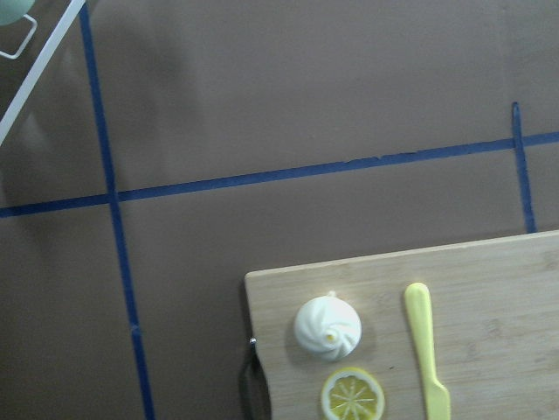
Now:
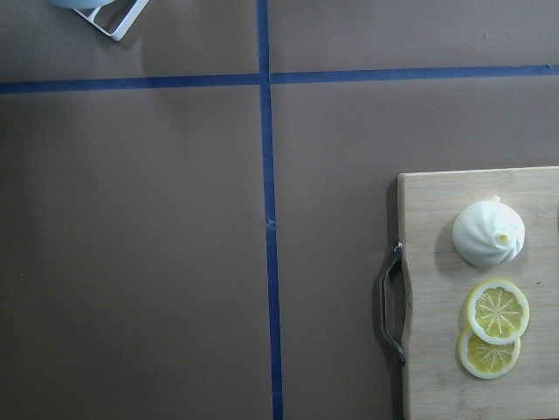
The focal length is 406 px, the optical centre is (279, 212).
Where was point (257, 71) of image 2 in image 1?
[105, 191]
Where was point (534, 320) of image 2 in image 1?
[392, 404]
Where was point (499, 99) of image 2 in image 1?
[334, 192]
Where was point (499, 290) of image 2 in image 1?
[351, 378]
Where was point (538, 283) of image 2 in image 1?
[391, 367]
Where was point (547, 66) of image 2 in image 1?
[378, 155]
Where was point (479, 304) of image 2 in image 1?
[332, 393]
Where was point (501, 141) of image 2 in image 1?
[342, 231]
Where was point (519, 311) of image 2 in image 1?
[373, 397]
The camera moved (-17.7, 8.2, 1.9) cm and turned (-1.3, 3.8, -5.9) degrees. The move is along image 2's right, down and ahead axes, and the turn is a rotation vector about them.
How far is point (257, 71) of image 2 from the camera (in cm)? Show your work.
Match in image 1: (105, 191)
Lens distortion: small
Corrected for the turn = (105, 191) rotated by (1.3, -3.8, 5.9) degrees = (76, 161)
Parallax in x = 76 − 257 = -181 px
Pixels from centre = 76 − 279 = -203 px
Depth = (focal length × move right − pixels from centre × move ahead) ÷ parallax = (406 × (-17.7) − (-203) × 1.9) ÷ (-181) = (-7186.2 − (-385.7)) ÷ (-181) = -6800.5 ÷ (-181) = 37.6 cm
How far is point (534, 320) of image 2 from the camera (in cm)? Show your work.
Match in image 1: (392, 404)
Lens distortion: small
Corrected for the turn = (392, 404) rotated by (1.3, -3.8, 5.9) degrees = (343, 399)
Parallax in x = 343 − 534 = -191 px
Pixels from centre = 343 − 279 = 64 px
Depth = (focal length × move right − pixels from centre × move ahead) ÷ parallax = (406 × (-17.7) − 64 × 1.9) ÷ (-191) = (-7186.2 − 121.6) ÷ (-191) = -7307.8 ÷ (-191) = 38.3 cm
